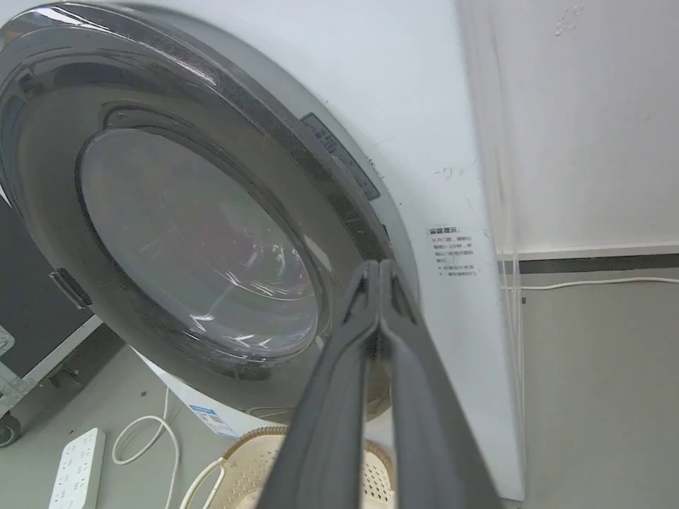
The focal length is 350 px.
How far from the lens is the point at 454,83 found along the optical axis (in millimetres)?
189

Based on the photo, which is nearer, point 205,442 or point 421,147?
point 421,147

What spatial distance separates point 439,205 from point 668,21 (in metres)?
0.615

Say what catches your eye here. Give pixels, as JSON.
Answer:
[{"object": "door", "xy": [42, 162]}]

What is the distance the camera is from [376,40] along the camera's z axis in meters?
0.193

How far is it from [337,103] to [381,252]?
10.1 cm

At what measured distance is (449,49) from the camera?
0.592 ft

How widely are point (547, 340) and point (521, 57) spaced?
55.9cm

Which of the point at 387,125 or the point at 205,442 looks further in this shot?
the point at 205,442

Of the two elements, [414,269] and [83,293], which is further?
[83,293]

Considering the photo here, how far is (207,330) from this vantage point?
499 mm

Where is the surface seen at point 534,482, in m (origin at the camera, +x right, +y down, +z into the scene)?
(0.298, 0.351, 0.502)

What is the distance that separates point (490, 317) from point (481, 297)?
0.024m

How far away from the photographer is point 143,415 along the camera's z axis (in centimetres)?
95.6

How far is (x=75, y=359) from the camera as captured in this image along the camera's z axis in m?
1.231

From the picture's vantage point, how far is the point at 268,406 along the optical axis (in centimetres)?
45.7

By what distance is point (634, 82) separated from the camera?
1.785 feet

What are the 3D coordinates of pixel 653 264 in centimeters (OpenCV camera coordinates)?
(70.4, 2.2, 70.6)
